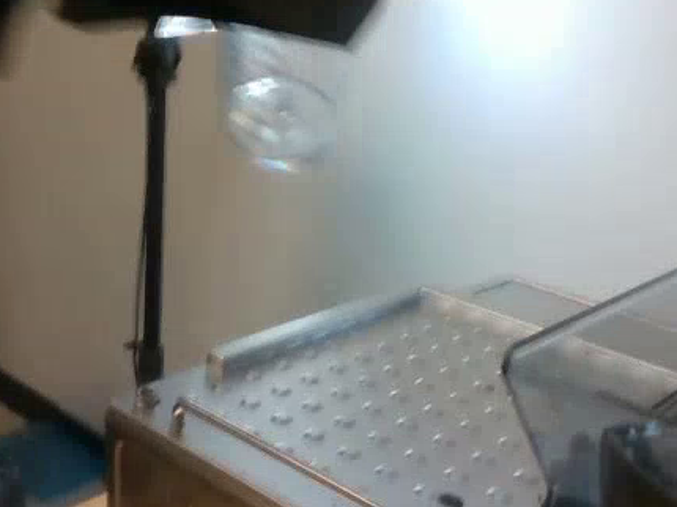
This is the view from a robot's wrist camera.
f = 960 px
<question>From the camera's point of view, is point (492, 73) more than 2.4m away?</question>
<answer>No.</answer>
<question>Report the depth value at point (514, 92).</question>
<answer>About 1.26m.</answer>
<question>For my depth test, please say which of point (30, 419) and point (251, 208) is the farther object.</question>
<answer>Point (30, 419).</answer>
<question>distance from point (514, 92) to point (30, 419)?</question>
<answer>About 1.64m.</answer>
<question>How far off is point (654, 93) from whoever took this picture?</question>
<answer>About 1.15m.</answer>
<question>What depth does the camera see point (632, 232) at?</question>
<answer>About 1.20m.</answer>
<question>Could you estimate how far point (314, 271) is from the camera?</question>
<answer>About 1.52m.</answer>
